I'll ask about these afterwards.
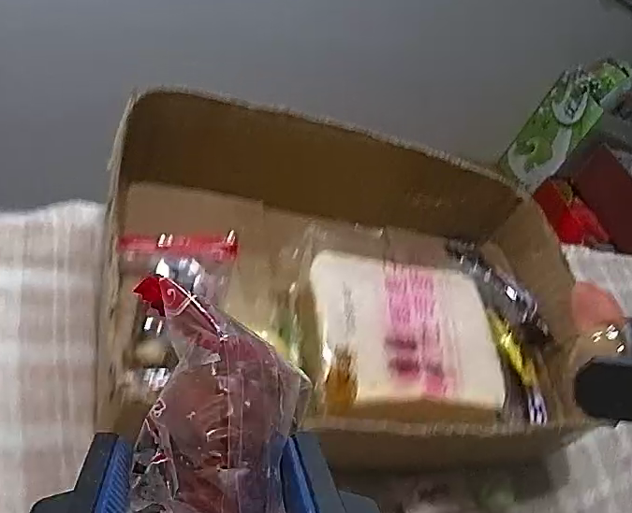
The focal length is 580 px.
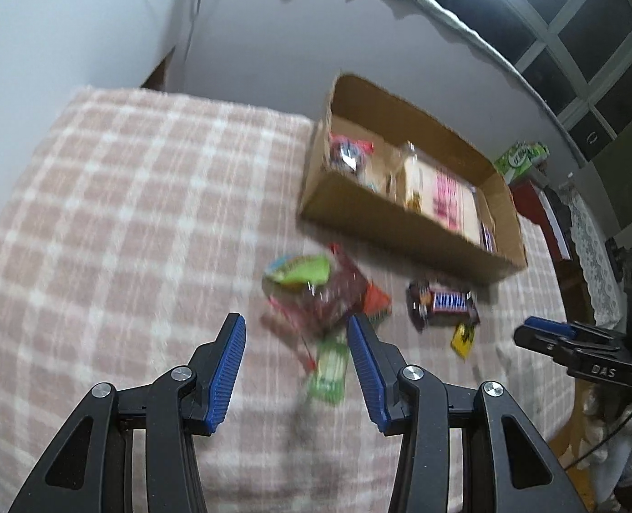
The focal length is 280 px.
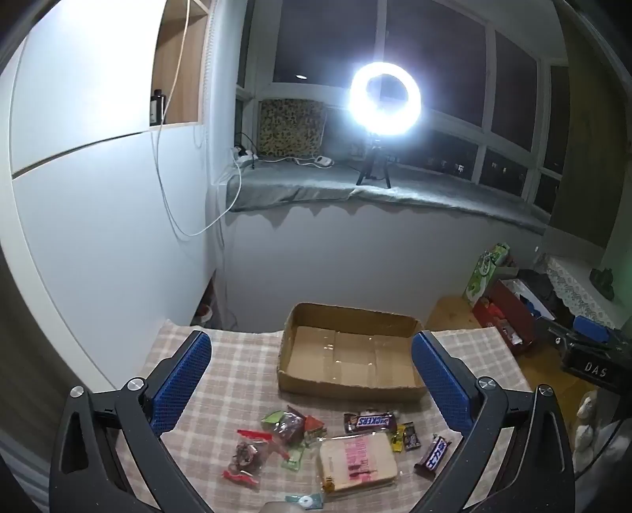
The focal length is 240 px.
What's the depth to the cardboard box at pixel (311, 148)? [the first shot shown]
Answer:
31.3 centimeters
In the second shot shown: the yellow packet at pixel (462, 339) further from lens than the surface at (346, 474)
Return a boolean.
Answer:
true
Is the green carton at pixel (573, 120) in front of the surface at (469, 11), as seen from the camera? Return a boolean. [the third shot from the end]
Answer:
false
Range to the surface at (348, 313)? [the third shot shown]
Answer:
47.0 centimeters
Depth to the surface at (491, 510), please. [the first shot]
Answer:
27.1 centimeters
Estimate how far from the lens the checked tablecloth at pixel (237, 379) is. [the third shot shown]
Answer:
37.5 centimeters
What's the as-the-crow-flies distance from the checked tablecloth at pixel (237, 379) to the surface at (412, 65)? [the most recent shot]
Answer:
177.9 centimeters
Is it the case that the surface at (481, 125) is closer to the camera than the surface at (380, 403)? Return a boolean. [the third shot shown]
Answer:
false
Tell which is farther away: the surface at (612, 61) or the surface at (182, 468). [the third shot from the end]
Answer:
the surface at (612, 61)
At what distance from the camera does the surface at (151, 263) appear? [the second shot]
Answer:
16.4 centimeters
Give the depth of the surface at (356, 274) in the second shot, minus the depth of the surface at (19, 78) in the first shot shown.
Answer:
-42.2 centimeters
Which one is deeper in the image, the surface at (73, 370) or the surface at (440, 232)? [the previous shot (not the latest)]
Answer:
the surface at (440, 232)
